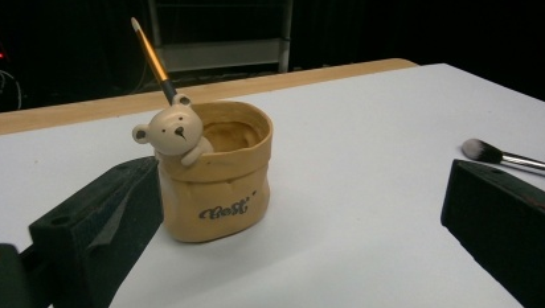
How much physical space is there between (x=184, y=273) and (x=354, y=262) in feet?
0.376

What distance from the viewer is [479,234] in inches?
3.00

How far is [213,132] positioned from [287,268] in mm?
114

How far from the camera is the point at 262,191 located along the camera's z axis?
204 millimetres

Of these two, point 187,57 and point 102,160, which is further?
point 187,57

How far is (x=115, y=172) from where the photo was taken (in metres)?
0.078

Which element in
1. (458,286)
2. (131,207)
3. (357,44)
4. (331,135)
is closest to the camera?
(131,207)

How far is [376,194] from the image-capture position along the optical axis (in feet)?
0.837

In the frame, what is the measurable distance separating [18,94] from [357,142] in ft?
5.769

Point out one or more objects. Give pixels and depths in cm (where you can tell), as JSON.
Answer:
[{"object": "thin pencil brush", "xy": [153, 58]}, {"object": "holder", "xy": [217, 173], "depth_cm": 16.9}]

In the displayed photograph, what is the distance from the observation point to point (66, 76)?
143.2cm

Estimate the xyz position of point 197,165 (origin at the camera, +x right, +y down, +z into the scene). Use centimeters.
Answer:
(-4.2, 0.7, 16.3)

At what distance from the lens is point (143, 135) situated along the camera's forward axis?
15.0 cm

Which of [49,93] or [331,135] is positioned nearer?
[331,135]

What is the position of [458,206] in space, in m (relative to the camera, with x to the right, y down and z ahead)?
(0.054, 0.015, 0.083)

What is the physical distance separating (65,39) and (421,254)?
1658 mm

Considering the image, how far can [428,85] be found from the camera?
1.562 ft

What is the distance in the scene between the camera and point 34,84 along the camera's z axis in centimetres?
150.2
